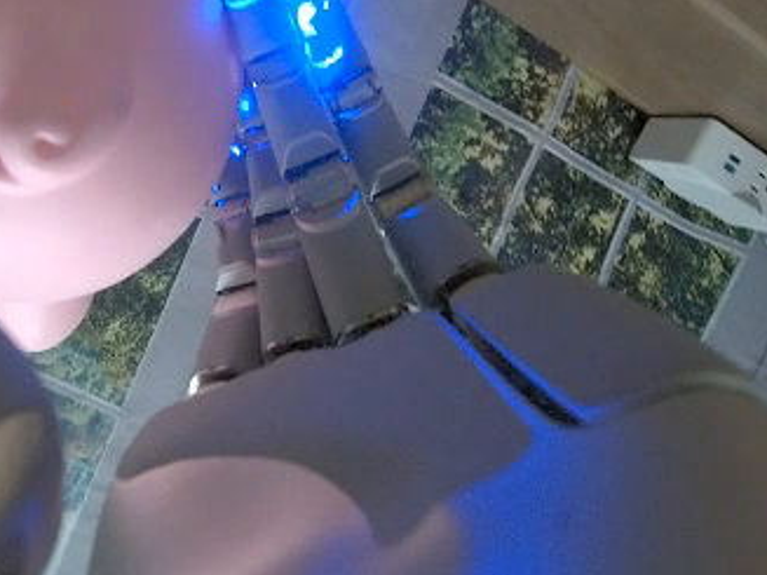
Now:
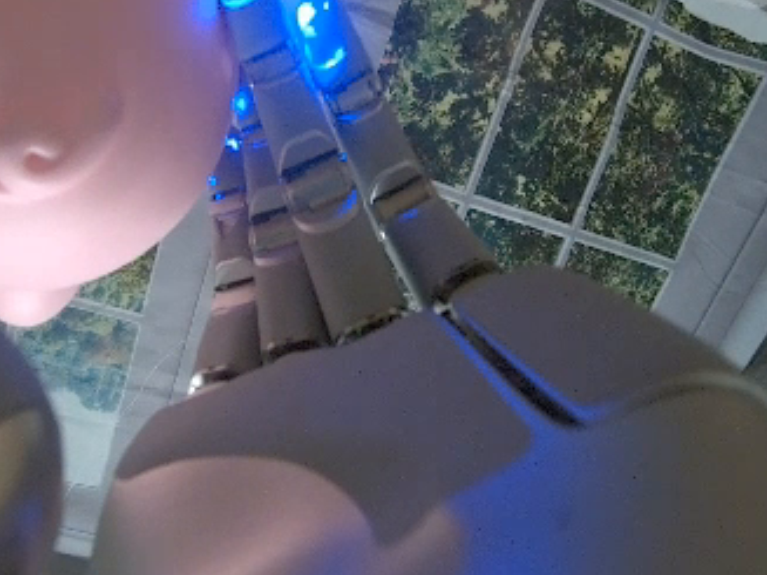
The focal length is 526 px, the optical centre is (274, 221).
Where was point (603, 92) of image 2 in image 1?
[591, 251]
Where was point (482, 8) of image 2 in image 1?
[479, 159]
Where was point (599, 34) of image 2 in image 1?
[586, 197]
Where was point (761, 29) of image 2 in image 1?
[735, 213]
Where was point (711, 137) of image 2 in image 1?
[695, 308]
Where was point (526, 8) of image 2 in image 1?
[519, 165]
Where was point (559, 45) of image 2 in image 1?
[549, 202]
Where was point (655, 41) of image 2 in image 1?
[638, 210]
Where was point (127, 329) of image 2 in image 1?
[106, 423]
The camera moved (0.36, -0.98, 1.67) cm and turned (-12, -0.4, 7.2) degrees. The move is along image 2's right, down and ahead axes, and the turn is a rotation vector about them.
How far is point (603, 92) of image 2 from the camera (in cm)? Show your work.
Match in image 1: (591, 251)
Lens distortion: small, but non-square pixels can throw off triangulation
Depth ≈ 49.9 cm
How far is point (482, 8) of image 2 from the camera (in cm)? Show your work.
Match in image 1: (479, 159)
Lens distortion: small, but non-square pixels can throw off triangulation
Depth ≈ 45.9 cm
